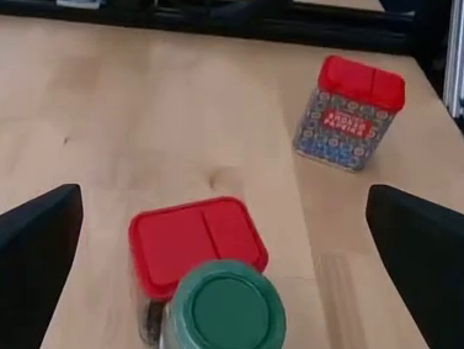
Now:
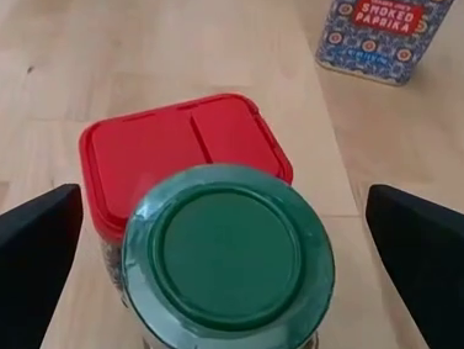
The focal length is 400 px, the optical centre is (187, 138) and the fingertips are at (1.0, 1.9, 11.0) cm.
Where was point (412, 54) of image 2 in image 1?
[365, 151]
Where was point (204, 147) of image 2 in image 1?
[212, 237]
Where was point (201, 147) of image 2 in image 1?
[209, 237]
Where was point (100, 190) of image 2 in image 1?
[145, 266]
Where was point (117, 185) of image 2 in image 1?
[157, 263]
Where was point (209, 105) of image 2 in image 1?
[215, 205]
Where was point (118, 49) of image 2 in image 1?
[136, 126]
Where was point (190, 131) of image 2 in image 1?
[202, 224]
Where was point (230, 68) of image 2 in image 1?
[226, 149]
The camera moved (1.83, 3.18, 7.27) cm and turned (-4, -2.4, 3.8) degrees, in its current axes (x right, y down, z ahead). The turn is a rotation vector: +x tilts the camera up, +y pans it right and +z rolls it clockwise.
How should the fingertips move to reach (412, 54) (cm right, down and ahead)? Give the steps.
Same point in image 1: (365, 151)
Lens distortion: small
Corrected for the turn = (365, 151) rotated by (4, 2.4, -3.8) degrees = (385, 110)
Parallax in y = 110 - 54 = 56 px
Pixels from centre = 110 - 138 = -28 px
Depth = (focal length · move down - pixels from centre · move ahead) / parallax = (400 · 3.18 - (-28) · 7.27) / 56 = (1272 - (-203.56)) / 56 = 1475.56 / 56 = 26.3 cm
Right of the camera ≈ 15.0 cm
Down from the camera ≈ -5.5 cm
From the fingertips = (right, down, depth) - fingertips = (15.0, -5.5, 26.3) - (1.0, 1.9, 11.0) = (14.0, -7.4, 15.3) cm
Between the fingers? no
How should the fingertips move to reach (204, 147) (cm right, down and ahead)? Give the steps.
Same point in image 1: (212, 237)
Lens distortion: small
Corrected for the turn = (212, 237) rotated by (4, 2.4, -3.8) degrees = (234, 206)
Parallax in y = 206 - 147 = 59 px
Pixels from centre = 206 - 138 = 68 px
Depth = (focal length · move down - pixels from centre · move ahead) / parallax = (400 · 3.18 - 68 · 7.27) / 59 = (1272 - 494.36) / 59 = 777.64 / 59 = 13.2 cm
Right of the camera = (x - centre x) · depth / focal length = (204 - 187) · 13.2 / 400 = 0.6 cm
Down from the camera = (y - centre y) · depth / focal length = (147 - 138) · 13.2 / 400 = 0.3 cm
From the fingertips = (right, down, depth) - fingertips = (0.6, 0.3, 13.2) - (1.0, 1.9, 11.0) = (-0.4, -1.6, 2.2) cm
Between the fingers? no
